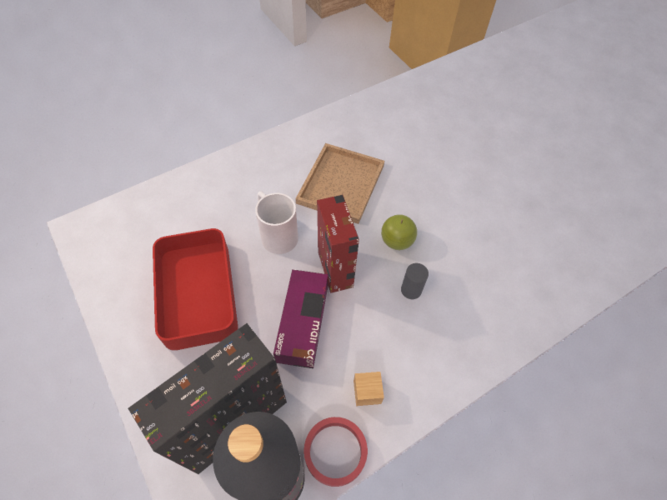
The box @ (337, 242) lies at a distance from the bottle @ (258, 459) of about 34.9 centimetres.
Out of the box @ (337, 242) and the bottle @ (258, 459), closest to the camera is the bottle.
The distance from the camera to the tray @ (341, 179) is 98.9 centimetres.
